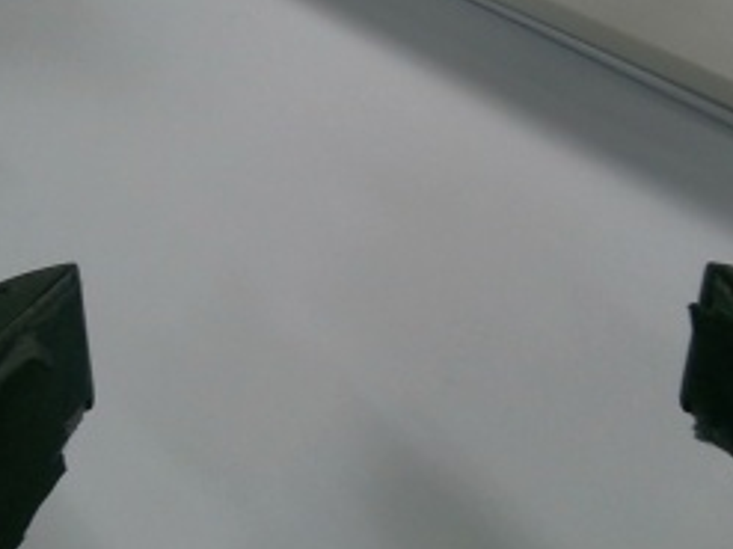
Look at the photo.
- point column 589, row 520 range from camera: 0.153m
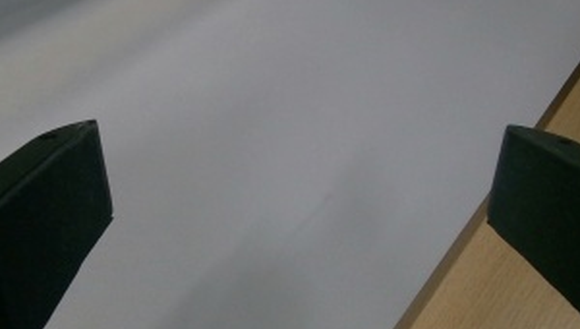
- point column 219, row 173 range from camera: 0.165m
